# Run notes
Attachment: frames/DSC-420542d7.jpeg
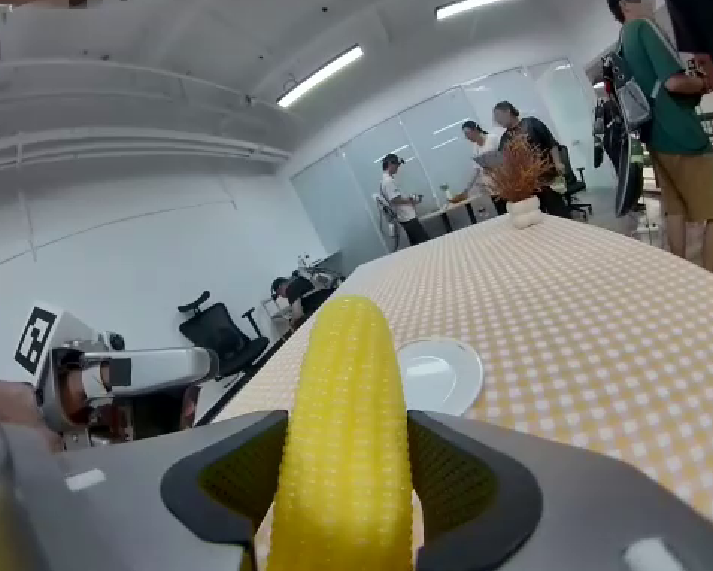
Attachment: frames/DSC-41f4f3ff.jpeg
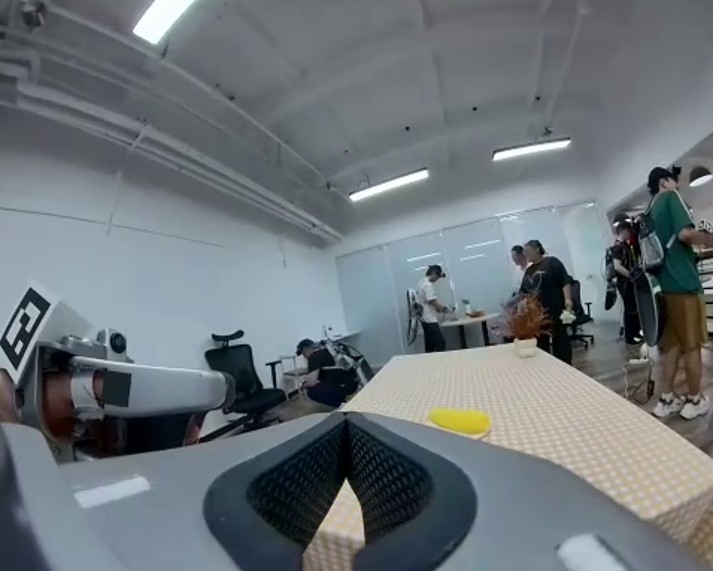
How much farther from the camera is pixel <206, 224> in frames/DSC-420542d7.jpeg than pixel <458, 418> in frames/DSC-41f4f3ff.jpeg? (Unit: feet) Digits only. 6.3
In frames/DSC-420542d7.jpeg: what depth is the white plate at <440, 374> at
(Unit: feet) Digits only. 0.8
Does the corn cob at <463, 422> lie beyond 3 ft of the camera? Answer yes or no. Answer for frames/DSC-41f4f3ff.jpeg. no
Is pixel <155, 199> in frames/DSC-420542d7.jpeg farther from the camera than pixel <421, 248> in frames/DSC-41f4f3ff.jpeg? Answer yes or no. no
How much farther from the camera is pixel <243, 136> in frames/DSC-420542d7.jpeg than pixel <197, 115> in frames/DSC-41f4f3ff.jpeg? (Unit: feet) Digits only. 4.6
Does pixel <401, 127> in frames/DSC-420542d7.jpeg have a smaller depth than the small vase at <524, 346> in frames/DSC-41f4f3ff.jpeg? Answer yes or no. no
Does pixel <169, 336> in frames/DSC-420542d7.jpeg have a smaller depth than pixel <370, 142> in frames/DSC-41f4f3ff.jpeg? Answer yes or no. yes
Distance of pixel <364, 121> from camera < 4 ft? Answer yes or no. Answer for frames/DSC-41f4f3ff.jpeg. no
